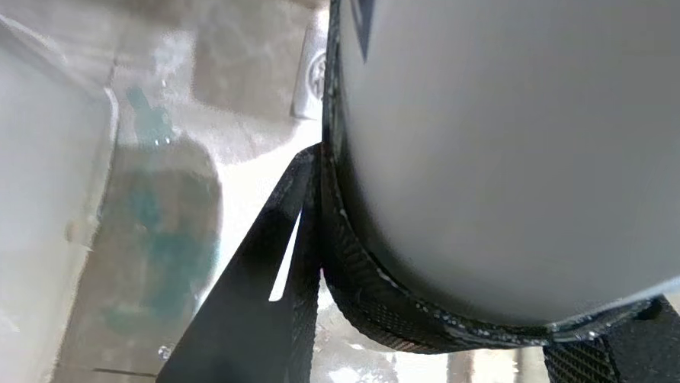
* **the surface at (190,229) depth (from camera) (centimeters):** 44
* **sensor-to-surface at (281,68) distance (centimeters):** 51
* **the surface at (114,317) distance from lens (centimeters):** 41
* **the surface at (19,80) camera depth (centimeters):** 44
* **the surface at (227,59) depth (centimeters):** 49
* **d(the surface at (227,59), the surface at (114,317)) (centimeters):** 26
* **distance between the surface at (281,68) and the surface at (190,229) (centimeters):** 19
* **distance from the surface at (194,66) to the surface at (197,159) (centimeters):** 9
